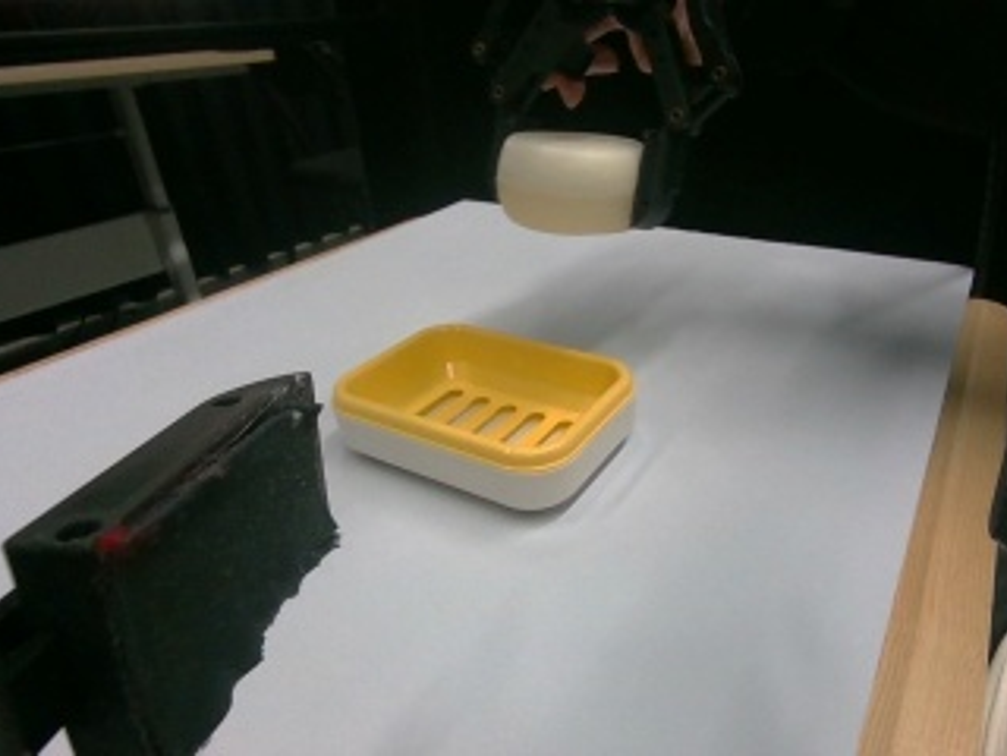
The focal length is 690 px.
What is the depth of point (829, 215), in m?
0.821
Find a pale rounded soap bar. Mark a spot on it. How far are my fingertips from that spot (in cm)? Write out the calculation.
Where the fingertips would meet: pixel (653, 423), depth ≈ 11.4 cm
Pale rounded soap bar: pixel (571, 184), depth ≈ 27.8 cm
Forward = object depth − fingertip depth = 27.8 − 11.4 = 16.4 cm
Right of the fingertips ≈ -1.9 cm
Down from the fingertips ≈ -8.6 cm
Straight-line distance = √(forward² + right² + down²) = √(16.4² + (-1.9)² + (-8.6)²) = 18.6 cm
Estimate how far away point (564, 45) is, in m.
0.298
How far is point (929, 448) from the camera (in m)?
0.333
